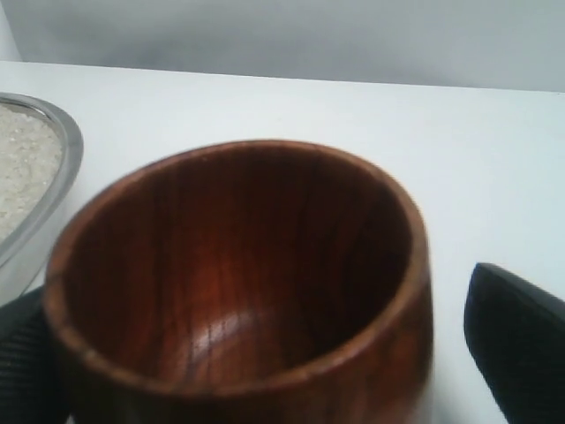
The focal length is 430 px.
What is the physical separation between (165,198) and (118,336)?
0.100ft

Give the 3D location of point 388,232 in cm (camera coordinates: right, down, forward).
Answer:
(2.2, 0.8, 8.9)

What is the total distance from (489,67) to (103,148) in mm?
287

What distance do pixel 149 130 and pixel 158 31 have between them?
181mm

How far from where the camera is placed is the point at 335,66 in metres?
0.385

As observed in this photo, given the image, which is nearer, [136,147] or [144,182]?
[144,182]

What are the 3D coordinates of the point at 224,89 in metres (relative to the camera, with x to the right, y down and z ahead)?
(-0.046, -0.083, 0.348)

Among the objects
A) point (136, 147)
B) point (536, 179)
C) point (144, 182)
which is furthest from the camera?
point (136, 147)

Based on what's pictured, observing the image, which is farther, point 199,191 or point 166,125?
point 166,125

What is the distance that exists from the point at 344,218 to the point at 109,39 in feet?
1.421

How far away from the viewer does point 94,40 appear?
459 mm

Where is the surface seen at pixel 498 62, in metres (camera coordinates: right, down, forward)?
(0.164, -0.099, 0.332)

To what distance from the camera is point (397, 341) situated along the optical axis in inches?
2.49

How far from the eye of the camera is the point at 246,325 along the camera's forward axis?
118 mm

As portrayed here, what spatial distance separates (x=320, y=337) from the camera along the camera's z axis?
11.6 cm

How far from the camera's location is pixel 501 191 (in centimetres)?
22.6

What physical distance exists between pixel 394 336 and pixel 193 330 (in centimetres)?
6.5

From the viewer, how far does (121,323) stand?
92mm

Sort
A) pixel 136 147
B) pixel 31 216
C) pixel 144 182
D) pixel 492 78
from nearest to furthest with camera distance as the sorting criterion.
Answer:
pixel 144 182, pixel 31 216, pixel 136 147, pixel 492 78

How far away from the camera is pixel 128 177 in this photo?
0.299 feet

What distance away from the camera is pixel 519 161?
248 millimetres

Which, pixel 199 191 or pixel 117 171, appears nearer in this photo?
pixel 199 191
